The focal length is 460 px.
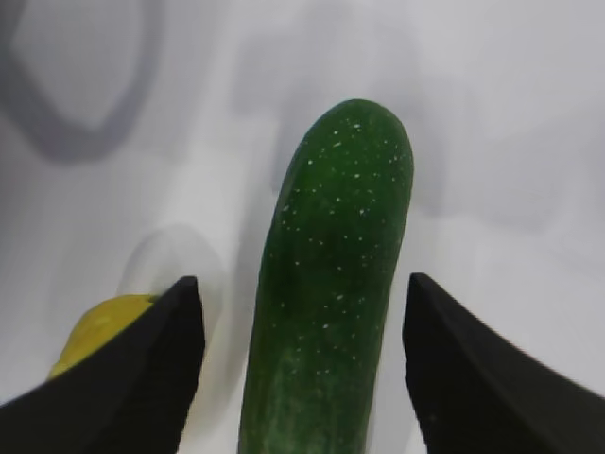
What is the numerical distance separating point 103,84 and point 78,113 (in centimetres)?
1.7

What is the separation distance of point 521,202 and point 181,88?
0.14 m

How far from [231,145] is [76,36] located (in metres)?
0.09

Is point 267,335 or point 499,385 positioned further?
point 267,335

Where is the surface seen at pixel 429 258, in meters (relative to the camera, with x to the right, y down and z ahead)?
(0.045, 0.018, 0.168)

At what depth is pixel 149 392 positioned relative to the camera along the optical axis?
8.2 centimetres

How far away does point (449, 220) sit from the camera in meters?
0.17

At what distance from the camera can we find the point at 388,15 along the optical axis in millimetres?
177

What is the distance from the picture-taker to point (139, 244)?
19.1 centimetres

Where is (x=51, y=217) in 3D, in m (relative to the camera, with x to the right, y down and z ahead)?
(-0.108, 0.003, 0.200)

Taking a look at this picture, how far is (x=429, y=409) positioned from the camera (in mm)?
99

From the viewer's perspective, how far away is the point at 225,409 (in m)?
0.18

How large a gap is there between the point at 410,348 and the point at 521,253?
7.5 cm

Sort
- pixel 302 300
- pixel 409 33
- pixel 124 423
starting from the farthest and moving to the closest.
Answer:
pixel 409 33, pixel 302 300, pixel 124 423

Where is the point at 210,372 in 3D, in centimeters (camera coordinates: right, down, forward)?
(-3.7, 6.3, 18.2)

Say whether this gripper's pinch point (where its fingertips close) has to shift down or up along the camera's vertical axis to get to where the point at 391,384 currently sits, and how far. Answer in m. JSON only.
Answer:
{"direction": "down", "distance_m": 0.037}

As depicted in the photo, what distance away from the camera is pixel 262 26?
0.613 feet

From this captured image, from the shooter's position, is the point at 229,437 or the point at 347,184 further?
the point at 229,437

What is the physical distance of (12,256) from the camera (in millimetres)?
203

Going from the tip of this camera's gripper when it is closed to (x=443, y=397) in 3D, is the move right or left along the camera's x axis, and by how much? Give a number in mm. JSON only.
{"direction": "right", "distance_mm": 28}

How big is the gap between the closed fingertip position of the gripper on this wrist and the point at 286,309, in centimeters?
1.9

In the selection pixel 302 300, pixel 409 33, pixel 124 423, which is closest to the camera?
pixel 124 423

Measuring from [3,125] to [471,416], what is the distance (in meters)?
0.22

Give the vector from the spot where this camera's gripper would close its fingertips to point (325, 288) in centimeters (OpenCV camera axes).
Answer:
(0.7, -0.3, 1.5)

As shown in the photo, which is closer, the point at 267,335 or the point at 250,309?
the point at 267,335

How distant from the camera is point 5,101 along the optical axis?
209 mm

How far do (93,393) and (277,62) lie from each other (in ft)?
0.47
